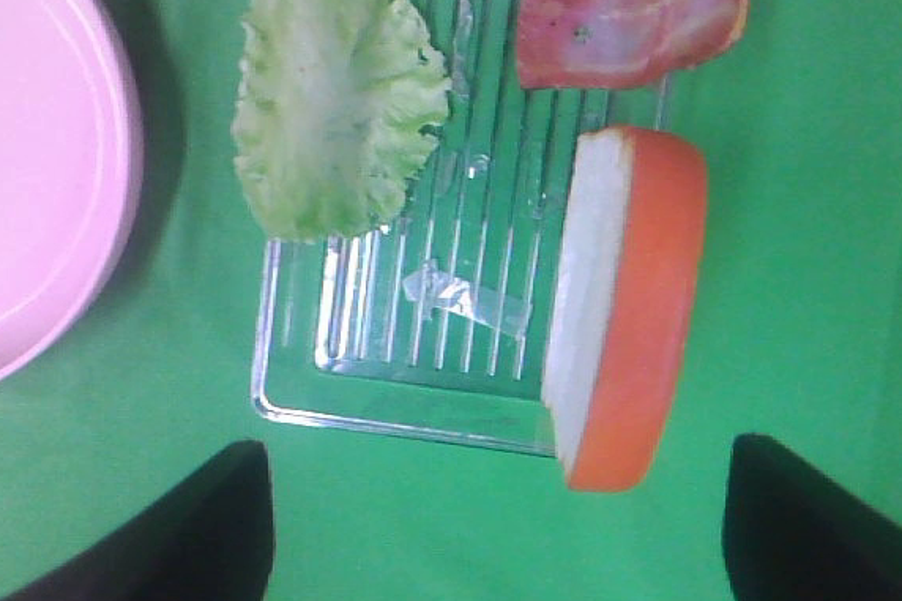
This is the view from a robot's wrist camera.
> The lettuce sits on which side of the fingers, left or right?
Left
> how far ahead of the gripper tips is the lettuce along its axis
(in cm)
Around 21.1 cm
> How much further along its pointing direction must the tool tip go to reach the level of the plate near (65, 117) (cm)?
Around 21.1 cm
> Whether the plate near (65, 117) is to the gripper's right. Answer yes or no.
No
